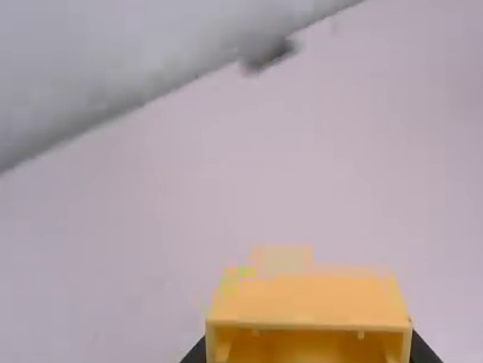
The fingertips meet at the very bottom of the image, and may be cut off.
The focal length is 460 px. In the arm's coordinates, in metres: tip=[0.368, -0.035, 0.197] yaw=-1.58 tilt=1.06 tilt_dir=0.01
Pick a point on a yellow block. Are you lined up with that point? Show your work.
Yellow block: at (309, 307)
Going straight down, the gripper lands at: (307, 354)
Gap right in the image ≈ 0.001 m
Gap up in the image ≈ 0.000 m
Image right, in the arm's axes = (cos(yaw), sin(yaw)) = (cos(-1.58), sin(-1.58)) = (-0.009, -1.000)
Image up, in the arm's axes = (-sin(yaw), cos(yaw)) = (1.000, -0.009)
Move = gap right * image right + gap up * image up = 0.001 * (-0.009, -1.000) + 0.000 * (1.000, -0.009) = (0.000, -0.001) m
Goal = tip + move = (0.368, -0.035) + (0.000, -0.001) = (0.368, -0.036) m
Length of the move = sqrt(0.000^2 + (-0.001)^2) = 0.001 m
Lined up (within 0.02 m)? 0.001 < 0.02, so yes
